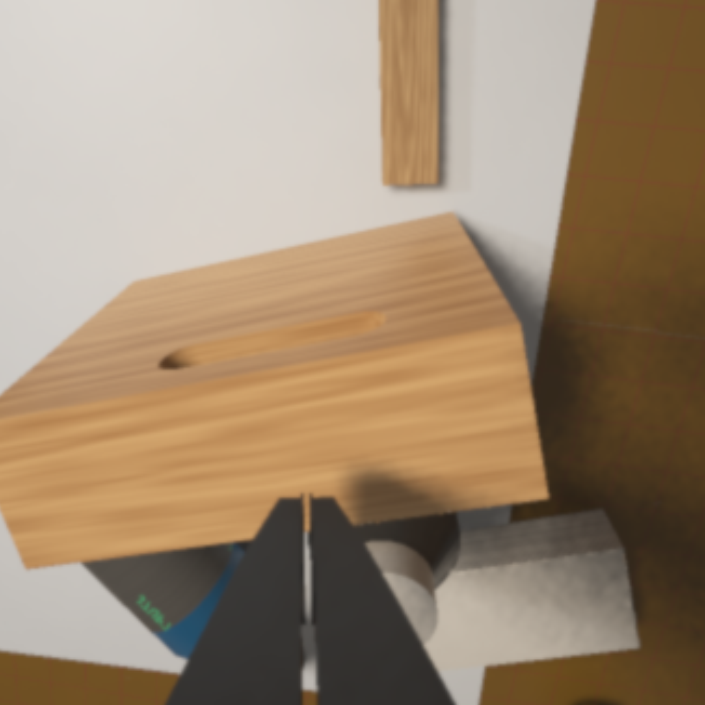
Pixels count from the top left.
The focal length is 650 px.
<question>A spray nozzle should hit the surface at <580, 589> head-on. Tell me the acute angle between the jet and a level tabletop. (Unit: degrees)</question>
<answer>90°</answer>
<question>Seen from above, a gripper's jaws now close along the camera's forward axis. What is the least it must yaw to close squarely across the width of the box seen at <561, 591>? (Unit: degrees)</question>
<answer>14°</answer>
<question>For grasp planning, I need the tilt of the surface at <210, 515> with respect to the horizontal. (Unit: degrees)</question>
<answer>0°</answer>
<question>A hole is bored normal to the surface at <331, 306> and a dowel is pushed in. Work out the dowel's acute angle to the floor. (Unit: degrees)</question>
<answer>0°</answer>
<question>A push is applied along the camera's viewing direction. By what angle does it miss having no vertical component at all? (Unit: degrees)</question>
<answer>67°</answer>
